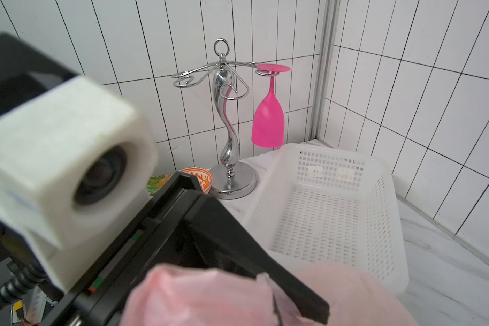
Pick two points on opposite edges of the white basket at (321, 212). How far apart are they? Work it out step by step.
Physical size: about 26.5 cm
Opposite edges: (256, 197), (401, 228)
Size in pixels = sqrt((401 - 256)^2 + (228 - 197)^2) = 148 px
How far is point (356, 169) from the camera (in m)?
0.609
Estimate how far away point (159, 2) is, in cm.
52.0
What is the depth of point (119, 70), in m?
0.537
